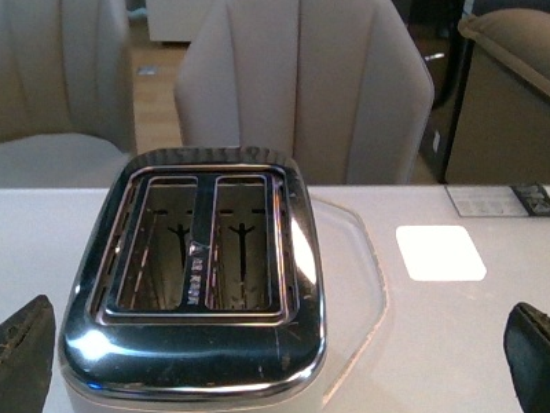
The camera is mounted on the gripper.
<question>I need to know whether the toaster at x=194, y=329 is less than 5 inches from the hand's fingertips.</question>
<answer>no</answer>
